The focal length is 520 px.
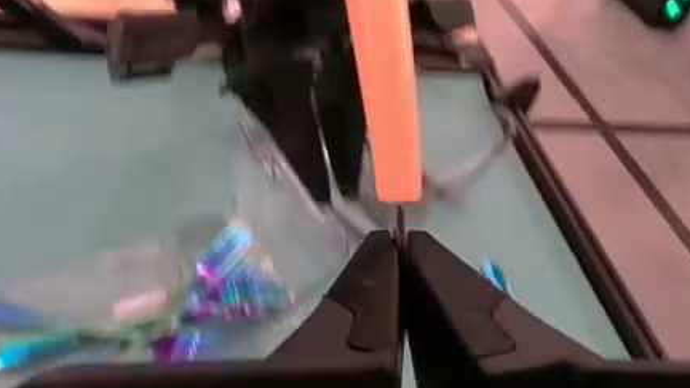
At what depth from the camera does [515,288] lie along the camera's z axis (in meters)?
0.465

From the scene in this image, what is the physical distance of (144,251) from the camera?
0.425 m

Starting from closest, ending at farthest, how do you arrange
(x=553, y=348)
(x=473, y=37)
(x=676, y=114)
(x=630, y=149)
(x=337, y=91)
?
(x=553, y=348), (x=337, y=91), (x=473, y=37), (x=630, y=149), (x=676, y=114)

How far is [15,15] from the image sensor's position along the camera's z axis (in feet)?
1.769

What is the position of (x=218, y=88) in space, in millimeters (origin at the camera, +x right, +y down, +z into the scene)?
(-143, -119, 582)

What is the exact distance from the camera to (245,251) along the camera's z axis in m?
0.440

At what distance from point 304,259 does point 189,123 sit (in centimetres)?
20.2

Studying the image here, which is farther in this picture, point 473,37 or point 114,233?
point 473,37

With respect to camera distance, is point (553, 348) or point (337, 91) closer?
point (553, 348)

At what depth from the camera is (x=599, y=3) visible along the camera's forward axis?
2986 millimetres

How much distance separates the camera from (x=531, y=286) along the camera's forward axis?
18.49 inches

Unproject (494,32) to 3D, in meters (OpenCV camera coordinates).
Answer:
(0.739, -0.799, 2.537)

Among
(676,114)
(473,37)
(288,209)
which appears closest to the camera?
(288,209)

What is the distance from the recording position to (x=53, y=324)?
0.372 m

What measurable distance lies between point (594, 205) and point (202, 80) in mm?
1621

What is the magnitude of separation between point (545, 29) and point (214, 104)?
251.0 centimetres

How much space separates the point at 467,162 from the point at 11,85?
1.592 ft

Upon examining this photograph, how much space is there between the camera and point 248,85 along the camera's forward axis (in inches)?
10.06

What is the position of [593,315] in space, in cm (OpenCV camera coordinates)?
(22.1, 10.8, 45.9)

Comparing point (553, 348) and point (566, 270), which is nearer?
point (553, 348)

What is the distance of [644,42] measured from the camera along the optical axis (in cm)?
274.0

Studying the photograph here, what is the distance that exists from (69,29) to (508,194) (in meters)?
0.502

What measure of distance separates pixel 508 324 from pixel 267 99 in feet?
0.680
